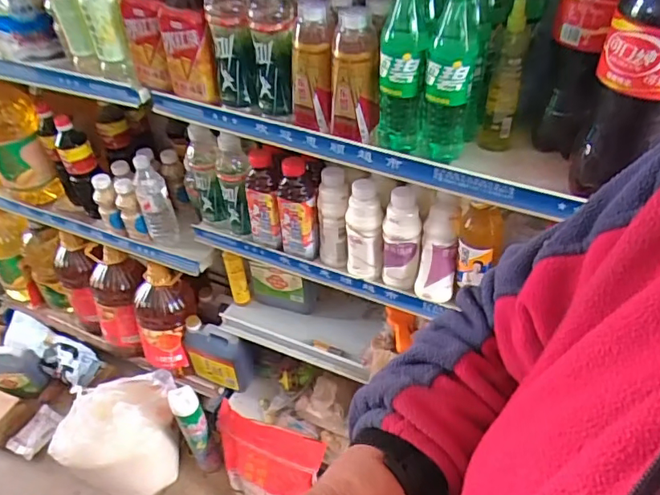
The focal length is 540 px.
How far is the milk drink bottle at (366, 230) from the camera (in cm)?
97.1
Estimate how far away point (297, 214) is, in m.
0.985
